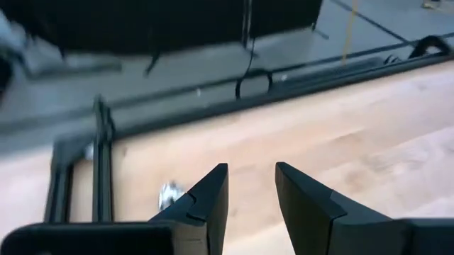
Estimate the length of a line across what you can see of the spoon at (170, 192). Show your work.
Actual span: about 3.6 cm
Endpoints: (158, 203), (178, 185)
Span in the image = sqrt((178 - 158)^2 + (203 - 185)^2) = 27 px
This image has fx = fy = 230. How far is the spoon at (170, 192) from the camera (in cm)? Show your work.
Depth = focal length * actual span / span in the image = 230 * 3.6 / 27 = 30.7 cm
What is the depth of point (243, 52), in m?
2.08
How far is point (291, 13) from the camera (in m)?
2.29
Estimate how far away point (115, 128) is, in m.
0.38
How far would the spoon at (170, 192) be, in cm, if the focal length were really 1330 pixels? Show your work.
Depth = focal length * actual span / span in the image = 1330 * 3.6 / 27 = 177.3 cm
